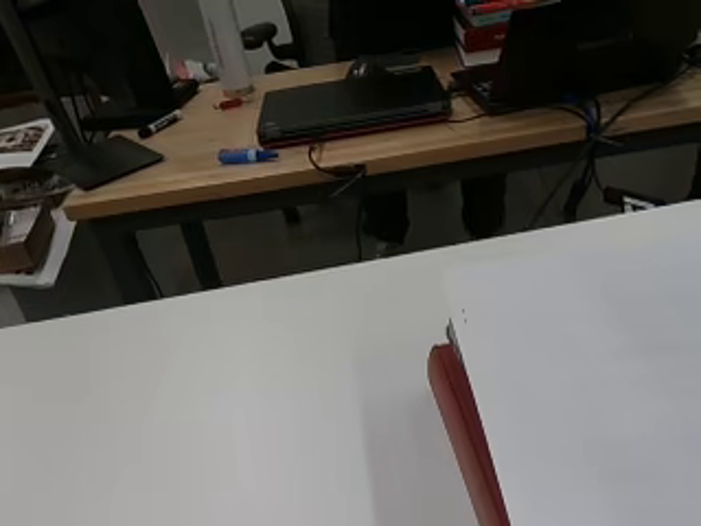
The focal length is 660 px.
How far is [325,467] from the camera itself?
474 millimetres

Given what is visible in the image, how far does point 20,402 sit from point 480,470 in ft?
1.31

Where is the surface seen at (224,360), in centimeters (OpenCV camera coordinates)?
(-11.3, 8.5, 58.2)

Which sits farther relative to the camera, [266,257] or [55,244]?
[266,257]

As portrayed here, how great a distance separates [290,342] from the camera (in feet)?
1.93

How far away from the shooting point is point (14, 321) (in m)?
1.44

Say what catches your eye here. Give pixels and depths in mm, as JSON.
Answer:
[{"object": "wooden desk", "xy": [296, 174], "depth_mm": 1144}, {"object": "red cover", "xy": [465, 432], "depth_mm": 432}]

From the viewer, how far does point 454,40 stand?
159.8 centimetres

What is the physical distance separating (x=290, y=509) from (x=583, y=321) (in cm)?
22.9

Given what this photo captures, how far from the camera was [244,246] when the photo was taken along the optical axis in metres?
2.28

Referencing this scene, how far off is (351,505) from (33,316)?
1.21 meters

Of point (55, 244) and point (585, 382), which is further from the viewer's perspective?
point (55, 244)

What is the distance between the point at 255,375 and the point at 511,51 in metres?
0.81

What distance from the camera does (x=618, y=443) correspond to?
33.8 cm

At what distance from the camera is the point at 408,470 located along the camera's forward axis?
1.517 feet

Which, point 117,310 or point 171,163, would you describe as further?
point 171,163

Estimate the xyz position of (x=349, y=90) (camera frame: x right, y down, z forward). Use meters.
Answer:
(-0.008, -0.342, 1.322)

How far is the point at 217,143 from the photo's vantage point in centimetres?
128.0
